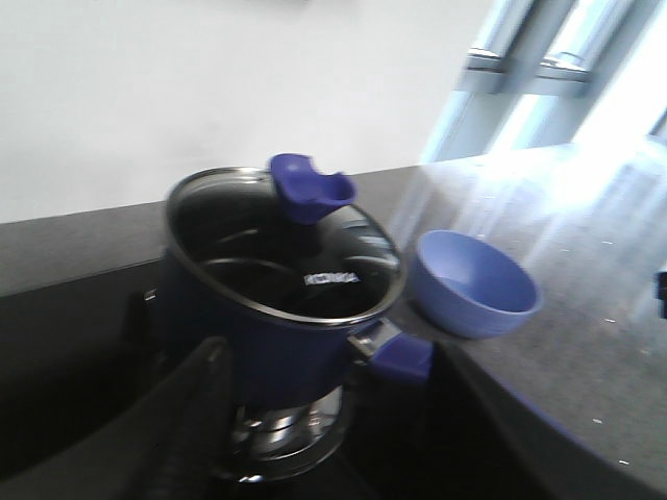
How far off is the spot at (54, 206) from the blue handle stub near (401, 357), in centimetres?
approx. 38.8 cm
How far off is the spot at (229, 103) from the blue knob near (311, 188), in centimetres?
approx. 30.1 cm
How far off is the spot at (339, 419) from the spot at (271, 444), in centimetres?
approx. 6.4 cm
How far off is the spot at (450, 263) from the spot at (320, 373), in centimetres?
approx. 36.8 cm
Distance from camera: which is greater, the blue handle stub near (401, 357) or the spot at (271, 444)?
the spot at (271, 444)
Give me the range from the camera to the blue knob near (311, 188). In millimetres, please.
approx. 332 mm
